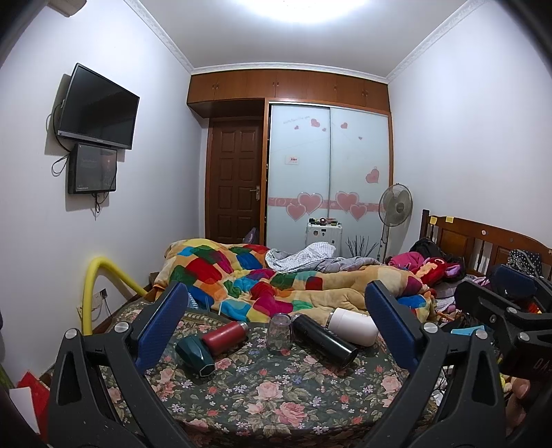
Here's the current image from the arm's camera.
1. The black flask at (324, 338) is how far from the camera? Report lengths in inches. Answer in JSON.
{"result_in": 17.6}
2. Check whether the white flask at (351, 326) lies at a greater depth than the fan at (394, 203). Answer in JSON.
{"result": false}
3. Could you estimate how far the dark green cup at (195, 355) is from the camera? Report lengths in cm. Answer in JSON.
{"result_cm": 36.8}
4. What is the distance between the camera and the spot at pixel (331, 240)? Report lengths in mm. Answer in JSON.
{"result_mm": 2087}
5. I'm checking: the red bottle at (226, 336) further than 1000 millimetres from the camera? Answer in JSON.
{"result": false}
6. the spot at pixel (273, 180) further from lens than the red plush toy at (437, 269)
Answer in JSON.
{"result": true}
